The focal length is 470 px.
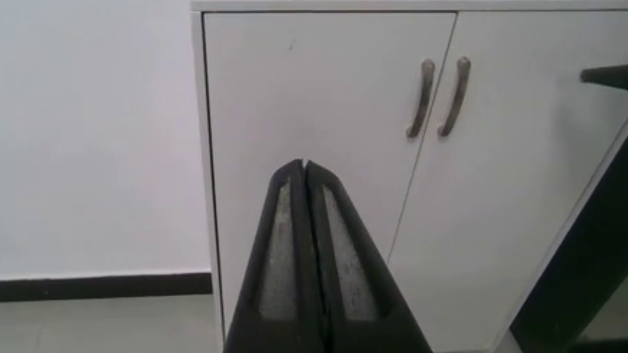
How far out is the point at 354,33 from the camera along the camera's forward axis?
51.9 centimetres

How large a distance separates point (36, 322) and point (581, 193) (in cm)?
119.8

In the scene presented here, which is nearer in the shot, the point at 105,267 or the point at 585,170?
the point at 585,170

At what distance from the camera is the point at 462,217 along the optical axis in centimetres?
74.1

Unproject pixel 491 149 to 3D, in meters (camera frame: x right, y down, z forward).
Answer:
(0.239, -0.036, 0.663)

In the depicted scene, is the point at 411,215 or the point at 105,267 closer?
the point at 411,215

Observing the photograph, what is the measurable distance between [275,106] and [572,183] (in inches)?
18.74

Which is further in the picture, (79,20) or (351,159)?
(79,20)

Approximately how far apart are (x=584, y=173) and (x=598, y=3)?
265 millimetres

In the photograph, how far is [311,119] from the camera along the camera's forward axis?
574mm

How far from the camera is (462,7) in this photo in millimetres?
527

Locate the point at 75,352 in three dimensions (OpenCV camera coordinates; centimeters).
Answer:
(-57.3, 42.2, 104.1)

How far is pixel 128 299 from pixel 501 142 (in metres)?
0.96

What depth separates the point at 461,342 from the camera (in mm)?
985

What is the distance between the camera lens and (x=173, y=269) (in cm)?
114.8

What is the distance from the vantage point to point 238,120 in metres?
0.55

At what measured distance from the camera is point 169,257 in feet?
3.68
